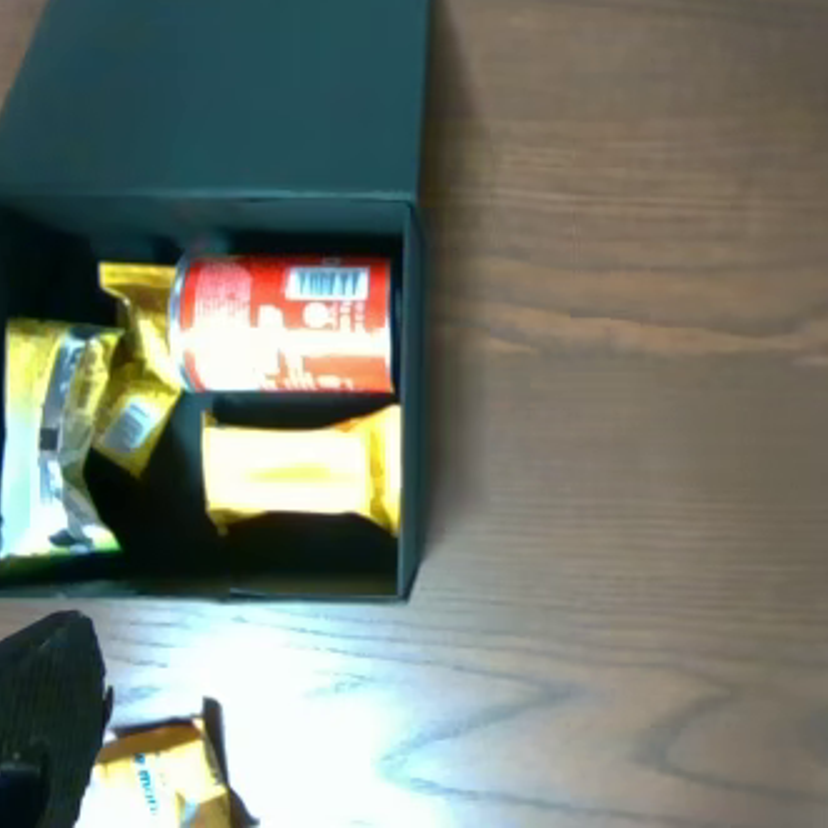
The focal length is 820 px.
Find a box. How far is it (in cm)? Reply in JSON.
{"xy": [208, 118], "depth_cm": 38.2}
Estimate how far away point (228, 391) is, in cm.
39.5
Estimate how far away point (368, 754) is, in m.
0.431
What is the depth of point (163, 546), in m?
0.431
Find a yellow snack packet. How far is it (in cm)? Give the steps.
Position in the image: (276, 469)
Endpoints: (203, 470), (398, 470)
Apparent span = 398 − 203 = 195 px
Real span ≈ 9.8 cm
Distance from the camera = focal length × real span / apparent span = 820 × 9.8 / 195 = 41.2 cm
